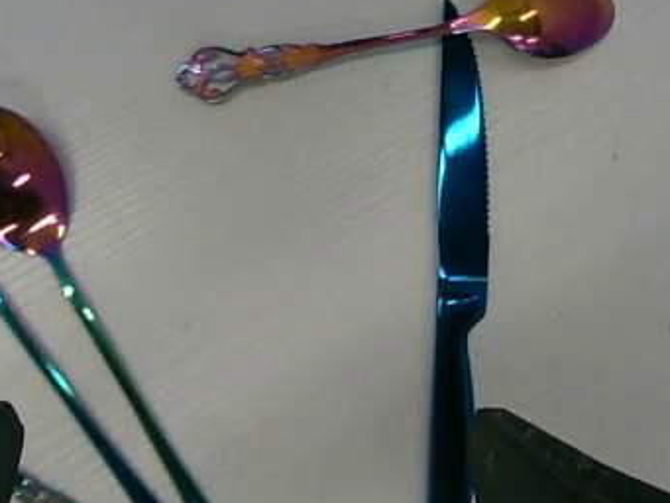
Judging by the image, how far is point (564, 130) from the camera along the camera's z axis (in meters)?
0.302

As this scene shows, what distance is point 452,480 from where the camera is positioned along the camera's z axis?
28.9cm

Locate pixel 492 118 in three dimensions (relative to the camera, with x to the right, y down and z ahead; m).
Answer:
(0.058, -0.049, 0.299)

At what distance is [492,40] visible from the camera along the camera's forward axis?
0.981 feet

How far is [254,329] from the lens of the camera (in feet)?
0.934

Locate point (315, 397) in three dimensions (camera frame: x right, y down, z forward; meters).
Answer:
(-0.008, 0.055, 0.287)

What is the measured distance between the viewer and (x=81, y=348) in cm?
27.6

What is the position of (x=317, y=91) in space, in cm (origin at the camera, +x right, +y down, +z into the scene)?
(-0.7, -5.8, 29.1)

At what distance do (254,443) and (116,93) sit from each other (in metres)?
0.139

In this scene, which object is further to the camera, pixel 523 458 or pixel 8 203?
pixel 8 203

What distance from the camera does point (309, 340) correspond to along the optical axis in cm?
28.7

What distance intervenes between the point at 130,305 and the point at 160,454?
0.187ft

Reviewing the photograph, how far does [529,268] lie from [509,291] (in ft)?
0.038

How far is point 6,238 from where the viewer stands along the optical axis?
262 millimetres

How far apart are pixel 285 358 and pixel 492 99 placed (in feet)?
0.406

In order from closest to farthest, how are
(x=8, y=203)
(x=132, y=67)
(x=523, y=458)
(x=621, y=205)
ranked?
(x=523, y=458) < (x=8, y=203) < (x=132, y=67) < (x=621, y=205)

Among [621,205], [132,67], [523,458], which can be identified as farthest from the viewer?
[621,205]

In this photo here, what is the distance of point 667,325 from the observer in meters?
0.305

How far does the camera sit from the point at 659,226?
305 mm

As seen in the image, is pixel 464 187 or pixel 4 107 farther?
pixel 464 187

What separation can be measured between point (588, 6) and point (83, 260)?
0.206 meters

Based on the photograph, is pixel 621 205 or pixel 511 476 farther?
pixel 621 205

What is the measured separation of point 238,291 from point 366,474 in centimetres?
8.5
